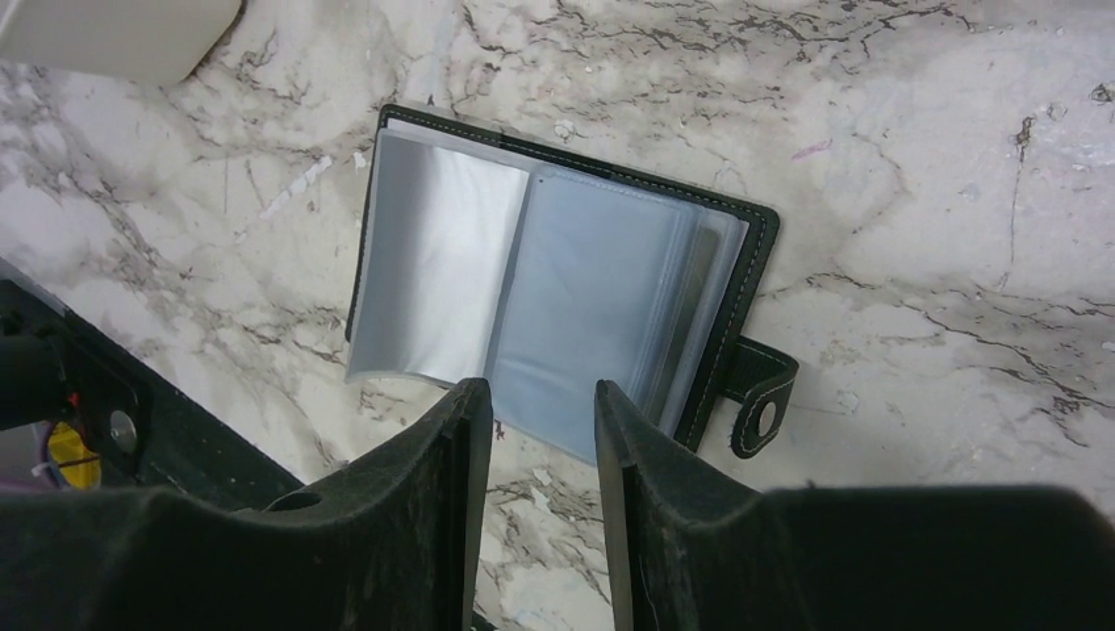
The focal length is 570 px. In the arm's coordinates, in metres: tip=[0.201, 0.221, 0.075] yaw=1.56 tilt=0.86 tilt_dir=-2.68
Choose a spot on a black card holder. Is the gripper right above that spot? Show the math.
Black card holder: pixel (752, 360)
Spot straight below the gripper: (611, 358)
Error right in the picture ≈ 0.043 m
Error up in the picture ≈ 0.000 m
Picture right, in the arm's axes = (cos(yaw), sin(yaw)) = (cos(1.56), sin(1.56)) = (0.011, 1.000)
Picture up, in the arm's axes = (-sin(yaw), cos(yaw)) = (-1.000, 0.011)
Move = error right × picture right + error up × picture up = 0.043 × (0.011, 1.000) + 0.000 × (-1.000, 0.011) = (0.000, 0.043) m
Target = tip + move = (0.201, 0.221) + (0.000, 0.043) = (0.201, 0.264) m
Distance to move = √(0.000² + 0.043²) = 0.043 m
Lined up (within 0.02 m)? 0.043 ≥ 0.02, so no
